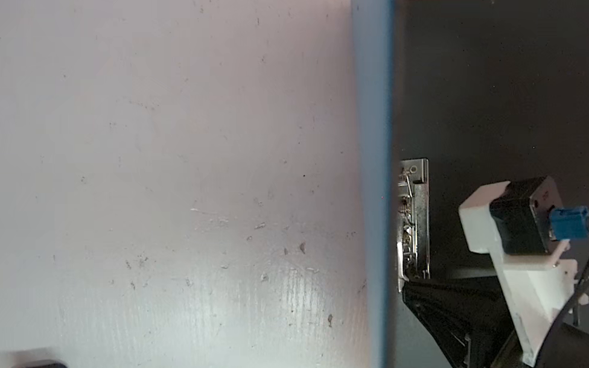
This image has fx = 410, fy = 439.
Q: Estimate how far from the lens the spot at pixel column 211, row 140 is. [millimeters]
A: Around 283 millimeters.
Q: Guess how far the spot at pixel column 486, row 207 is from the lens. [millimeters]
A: Looks like 202 millimeters.
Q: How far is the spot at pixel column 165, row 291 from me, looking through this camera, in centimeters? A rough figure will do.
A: 31 centimeters, roughly.
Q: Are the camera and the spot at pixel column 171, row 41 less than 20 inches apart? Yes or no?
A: Yes.
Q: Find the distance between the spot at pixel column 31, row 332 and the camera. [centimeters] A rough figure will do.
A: Maybe 31 centimeters.
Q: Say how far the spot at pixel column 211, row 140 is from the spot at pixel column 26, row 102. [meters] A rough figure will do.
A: Around 0.11 meters.
